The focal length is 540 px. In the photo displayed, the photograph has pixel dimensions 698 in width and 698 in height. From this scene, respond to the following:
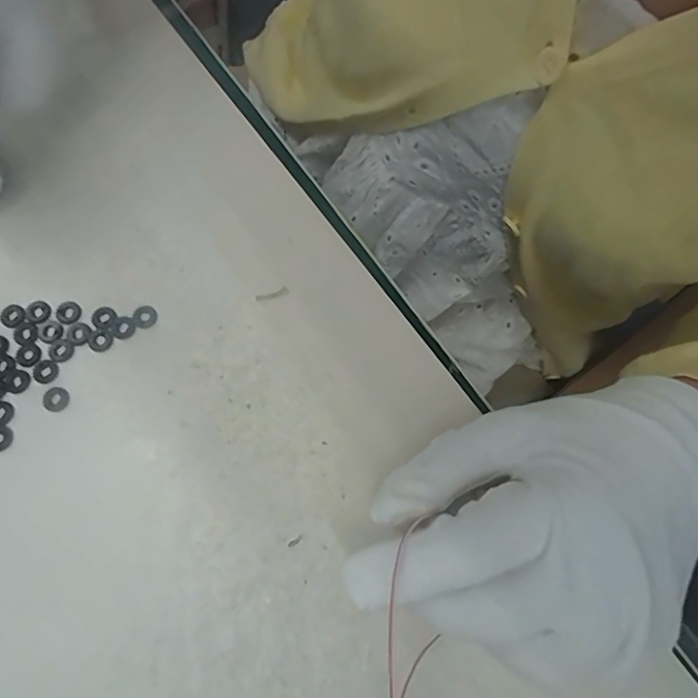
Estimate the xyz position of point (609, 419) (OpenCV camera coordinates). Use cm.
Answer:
(9.4, 2.6, 19.8)

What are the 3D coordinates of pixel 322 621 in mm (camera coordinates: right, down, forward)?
(-10, 107, 211)

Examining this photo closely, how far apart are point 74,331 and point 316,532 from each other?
140 mm

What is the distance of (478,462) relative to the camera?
20.0 cm

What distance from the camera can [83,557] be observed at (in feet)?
0.697

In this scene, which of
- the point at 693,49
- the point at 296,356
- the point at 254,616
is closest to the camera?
the point at 693,49

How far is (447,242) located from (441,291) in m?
0.043

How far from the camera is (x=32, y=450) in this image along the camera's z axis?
22.3 cm

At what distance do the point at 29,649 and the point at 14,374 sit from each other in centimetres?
11.2

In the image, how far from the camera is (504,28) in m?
0.214

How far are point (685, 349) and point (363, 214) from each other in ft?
0.622

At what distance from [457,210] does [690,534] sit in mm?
201

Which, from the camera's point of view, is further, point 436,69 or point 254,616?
point 436,69

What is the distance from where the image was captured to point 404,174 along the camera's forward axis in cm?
30.8

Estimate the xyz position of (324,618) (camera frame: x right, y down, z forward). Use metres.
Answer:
(-0.010, 0.107, 0.211)

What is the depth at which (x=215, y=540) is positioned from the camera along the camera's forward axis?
0.217 metres

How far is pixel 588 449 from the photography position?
188mm

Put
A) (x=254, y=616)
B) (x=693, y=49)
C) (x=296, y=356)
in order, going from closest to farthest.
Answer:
(x=693, y=49)
(x=254, y=616)
(x=296, y=356)

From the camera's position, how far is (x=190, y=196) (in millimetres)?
263

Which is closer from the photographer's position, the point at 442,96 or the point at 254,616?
the point at 254,616

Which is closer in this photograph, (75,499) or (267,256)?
(75,499)

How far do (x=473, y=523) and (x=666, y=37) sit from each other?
0.174 m

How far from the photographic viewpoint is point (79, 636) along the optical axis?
0.205 metres
